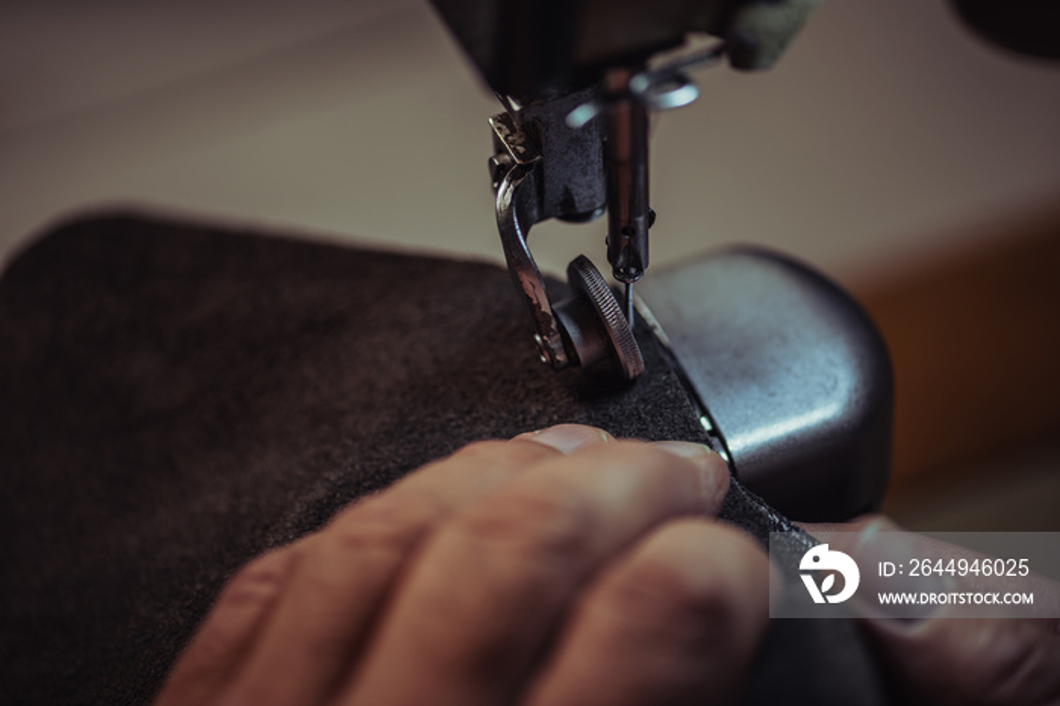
- Camera-to-silver metal part at <780, 376> range (centimetres)?
- approximately 22.6 cm
